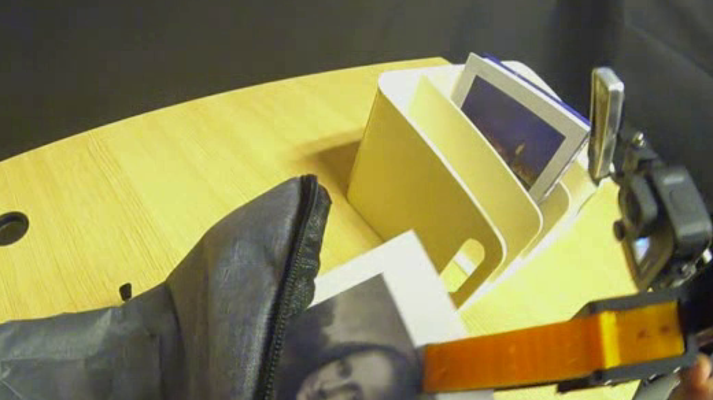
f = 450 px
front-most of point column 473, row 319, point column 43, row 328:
Point column 43, row 328.
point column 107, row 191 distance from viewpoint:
19.3 in.
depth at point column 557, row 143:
18.1 in.
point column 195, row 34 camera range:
22.3 in.
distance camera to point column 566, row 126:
17.5 in.
